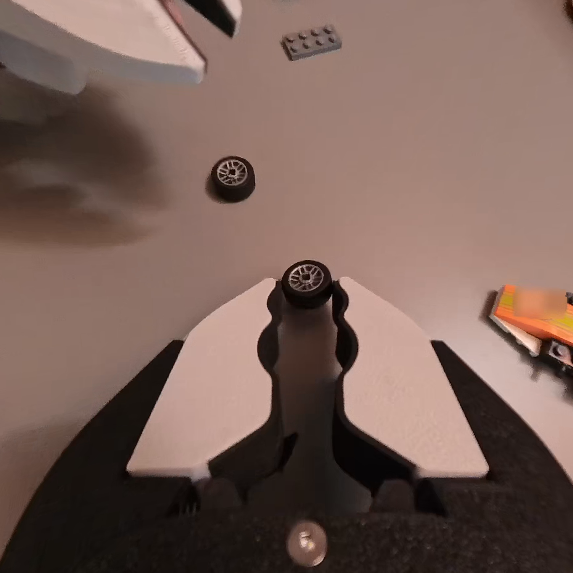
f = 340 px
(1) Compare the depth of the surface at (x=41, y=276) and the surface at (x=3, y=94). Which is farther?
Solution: The surface at (x=3, y=94).
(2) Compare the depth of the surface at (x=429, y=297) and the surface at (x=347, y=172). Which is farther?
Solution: The surface at (x=347, y=172).
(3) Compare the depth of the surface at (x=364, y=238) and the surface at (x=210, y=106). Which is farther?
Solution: The surface at (x=210, y=106).
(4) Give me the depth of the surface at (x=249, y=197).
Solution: 7.0 inches.
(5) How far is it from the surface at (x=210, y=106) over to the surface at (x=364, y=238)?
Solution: 4.5 inches.
